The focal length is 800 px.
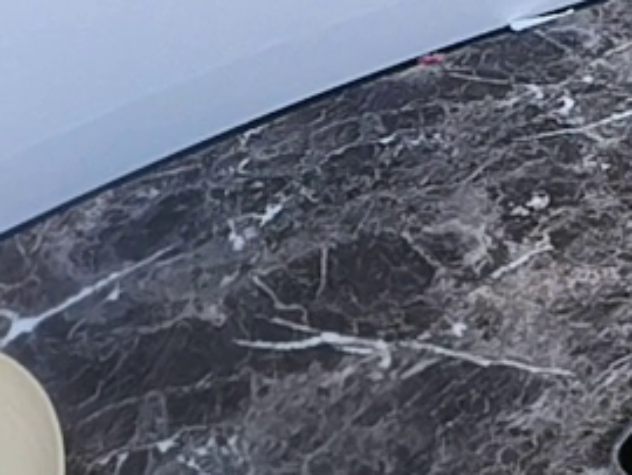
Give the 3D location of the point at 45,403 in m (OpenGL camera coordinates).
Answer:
(-0.129, -0.077, -0.362)

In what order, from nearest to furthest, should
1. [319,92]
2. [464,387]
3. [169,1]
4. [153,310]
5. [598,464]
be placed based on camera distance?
[598,464], [464,387], [153,310], [169,1], [319,92]

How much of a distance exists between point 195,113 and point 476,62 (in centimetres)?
20.8

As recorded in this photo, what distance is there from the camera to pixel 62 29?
1.565 ft

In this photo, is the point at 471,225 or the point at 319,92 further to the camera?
the point at 319,92

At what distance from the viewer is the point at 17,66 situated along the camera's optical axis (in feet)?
1.559

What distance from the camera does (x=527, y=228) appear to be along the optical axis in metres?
0.447

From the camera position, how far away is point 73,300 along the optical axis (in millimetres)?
451

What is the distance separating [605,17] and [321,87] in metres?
0.242

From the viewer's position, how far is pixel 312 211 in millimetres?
479

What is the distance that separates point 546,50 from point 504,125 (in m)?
0.109

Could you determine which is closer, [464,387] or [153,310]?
[464,387]

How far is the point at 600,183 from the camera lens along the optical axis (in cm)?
46.8

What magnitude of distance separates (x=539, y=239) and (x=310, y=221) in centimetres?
13.3

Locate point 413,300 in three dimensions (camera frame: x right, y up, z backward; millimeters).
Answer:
(51, -33, -418)

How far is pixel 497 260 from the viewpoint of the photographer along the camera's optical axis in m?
0.432

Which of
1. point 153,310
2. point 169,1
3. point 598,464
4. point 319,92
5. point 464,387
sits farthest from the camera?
point 319,92

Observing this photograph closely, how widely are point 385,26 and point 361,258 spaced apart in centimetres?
22.7

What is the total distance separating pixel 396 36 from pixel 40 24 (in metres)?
0.265

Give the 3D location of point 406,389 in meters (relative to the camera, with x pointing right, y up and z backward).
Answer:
(0.043, -0.072, -0.377)

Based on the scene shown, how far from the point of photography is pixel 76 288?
1.505 ft

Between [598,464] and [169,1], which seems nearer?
[598,464]

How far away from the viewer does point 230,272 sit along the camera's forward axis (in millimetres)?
450
